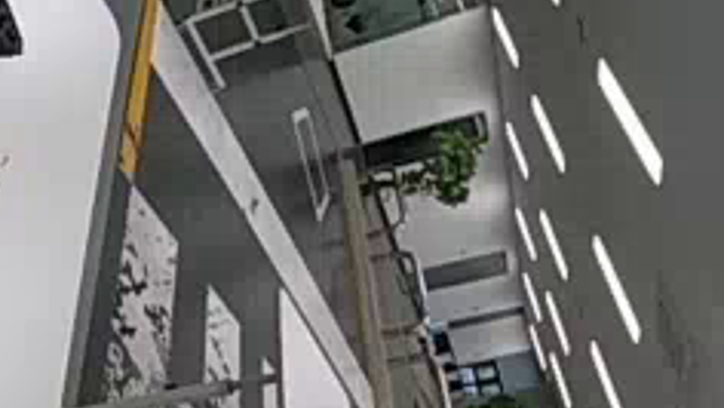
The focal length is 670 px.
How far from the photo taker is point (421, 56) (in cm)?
904.2

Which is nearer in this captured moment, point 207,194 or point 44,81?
point 44,81

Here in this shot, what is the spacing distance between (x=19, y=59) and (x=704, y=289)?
5.16 metres

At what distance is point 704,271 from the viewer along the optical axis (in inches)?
193.28

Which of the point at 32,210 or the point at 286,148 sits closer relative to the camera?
the point at 32,210

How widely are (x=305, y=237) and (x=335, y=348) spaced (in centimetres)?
100.2

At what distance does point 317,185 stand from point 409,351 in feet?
8.34

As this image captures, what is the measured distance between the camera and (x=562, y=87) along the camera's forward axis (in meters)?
7.46

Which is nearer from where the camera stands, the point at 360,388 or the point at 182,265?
the point at 182,265

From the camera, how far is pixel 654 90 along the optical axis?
16.677ft

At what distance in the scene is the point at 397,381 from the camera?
771.4cm

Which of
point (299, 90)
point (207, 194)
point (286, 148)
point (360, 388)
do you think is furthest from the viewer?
point (299, 90)

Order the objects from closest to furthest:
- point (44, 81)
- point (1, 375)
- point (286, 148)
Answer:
point (1, 375), point (44, 81), point (286, 148)

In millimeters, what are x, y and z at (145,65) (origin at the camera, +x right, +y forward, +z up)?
(-999, 2997, 637)

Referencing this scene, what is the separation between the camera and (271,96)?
18.581 ft

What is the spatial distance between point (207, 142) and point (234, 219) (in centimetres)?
45.7

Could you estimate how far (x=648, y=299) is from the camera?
628.9 centimetres

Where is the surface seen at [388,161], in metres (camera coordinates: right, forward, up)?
(0.311, 9.211, 0.571)

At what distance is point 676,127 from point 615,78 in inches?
40.40

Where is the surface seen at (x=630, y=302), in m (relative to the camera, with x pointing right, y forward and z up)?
(2.562, 6.825, -0.966)

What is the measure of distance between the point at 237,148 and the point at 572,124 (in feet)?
14.38

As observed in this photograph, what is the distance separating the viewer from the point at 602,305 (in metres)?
7.94

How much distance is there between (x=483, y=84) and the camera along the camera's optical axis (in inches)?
367.49
